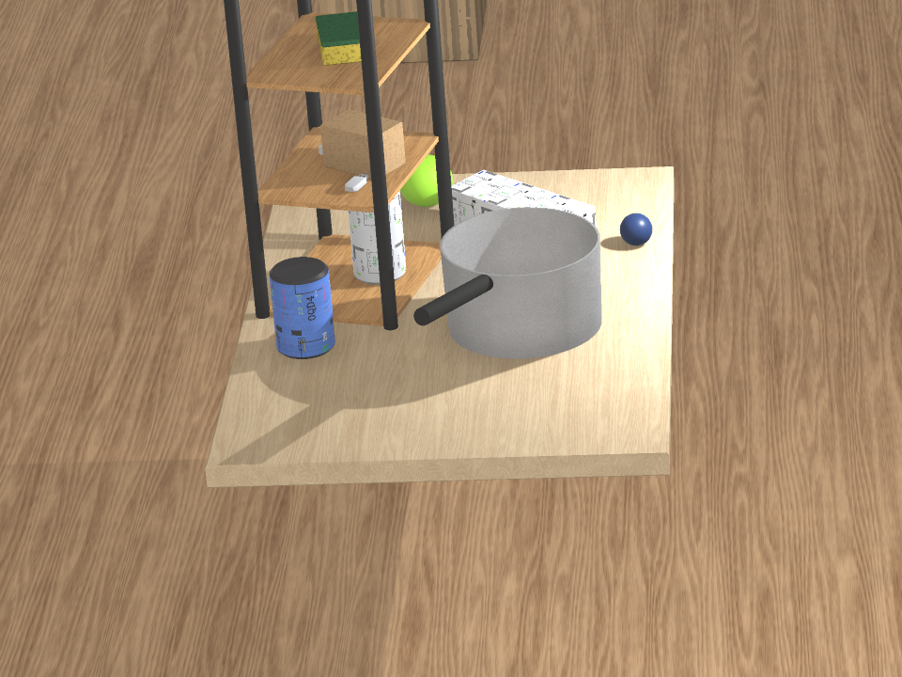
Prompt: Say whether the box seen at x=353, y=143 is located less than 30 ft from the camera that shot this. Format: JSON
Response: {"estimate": true}

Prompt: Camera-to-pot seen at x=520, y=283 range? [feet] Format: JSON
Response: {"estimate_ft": 14.2}

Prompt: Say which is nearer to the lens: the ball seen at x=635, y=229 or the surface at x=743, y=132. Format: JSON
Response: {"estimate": "ball seen at x=635, y=229"}

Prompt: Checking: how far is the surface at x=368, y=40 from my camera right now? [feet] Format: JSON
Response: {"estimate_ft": 14.1}

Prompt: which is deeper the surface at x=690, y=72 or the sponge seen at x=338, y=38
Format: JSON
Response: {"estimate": "surface at x=690, y=72"}

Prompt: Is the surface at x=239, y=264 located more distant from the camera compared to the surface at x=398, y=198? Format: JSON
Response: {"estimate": true}

